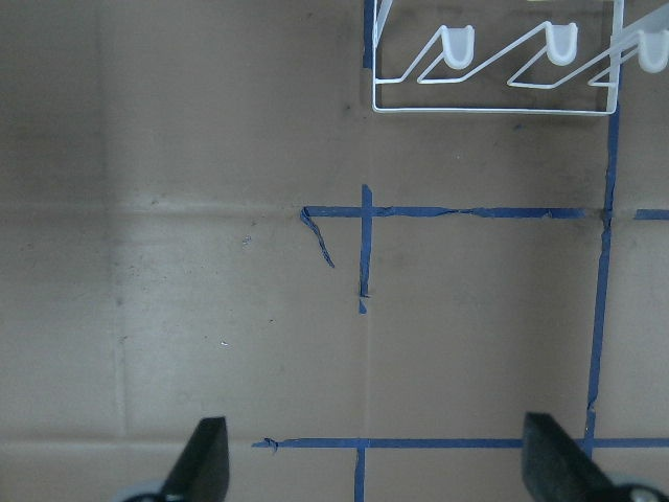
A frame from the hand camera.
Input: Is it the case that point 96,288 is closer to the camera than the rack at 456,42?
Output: no
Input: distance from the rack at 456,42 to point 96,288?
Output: roughly 398 mm
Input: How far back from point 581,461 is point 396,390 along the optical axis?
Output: roughly 382 mm
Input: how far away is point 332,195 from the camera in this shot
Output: roughly 472 mm
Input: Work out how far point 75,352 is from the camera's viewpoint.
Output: roughly 487 mm
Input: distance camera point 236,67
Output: roughly 455 mm
